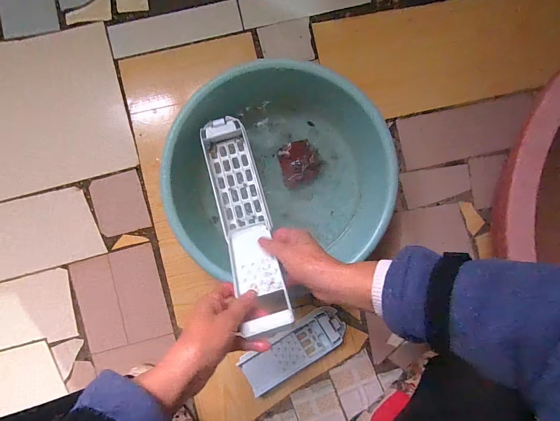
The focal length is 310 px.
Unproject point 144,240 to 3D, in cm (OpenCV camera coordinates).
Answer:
(-24.2, 5.3, 55.3)

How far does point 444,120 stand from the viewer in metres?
0.564

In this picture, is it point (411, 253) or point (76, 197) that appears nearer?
point (411, 253)

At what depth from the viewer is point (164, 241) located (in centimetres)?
55.6

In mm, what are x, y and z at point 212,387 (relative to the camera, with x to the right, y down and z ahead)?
(-120, 313, 549)

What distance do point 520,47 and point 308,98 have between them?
390 millimetres

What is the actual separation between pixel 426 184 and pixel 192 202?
41.3 centimetres

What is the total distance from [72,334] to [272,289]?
1.344 ft

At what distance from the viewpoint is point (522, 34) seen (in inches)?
21.36

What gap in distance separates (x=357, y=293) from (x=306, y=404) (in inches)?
13.71

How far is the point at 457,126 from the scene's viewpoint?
1.836ft

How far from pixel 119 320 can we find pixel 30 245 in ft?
0.674

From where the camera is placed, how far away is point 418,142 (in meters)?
0.569

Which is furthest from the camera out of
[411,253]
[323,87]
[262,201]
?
[323,87]

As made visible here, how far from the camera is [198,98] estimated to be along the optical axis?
442 mm

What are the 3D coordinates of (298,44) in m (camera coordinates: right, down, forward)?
(0.033, -0.300, 0.561)

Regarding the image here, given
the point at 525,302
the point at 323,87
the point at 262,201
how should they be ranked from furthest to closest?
the point at 323,87
the point at 262,201
the point at 525,302

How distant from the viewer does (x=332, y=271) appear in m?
0.329

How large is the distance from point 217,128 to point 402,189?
34.2 cm

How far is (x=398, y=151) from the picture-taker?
0.566 meters

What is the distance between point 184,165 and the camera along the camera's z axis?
46.4 cm

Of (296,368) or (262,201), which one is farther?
(296,368)
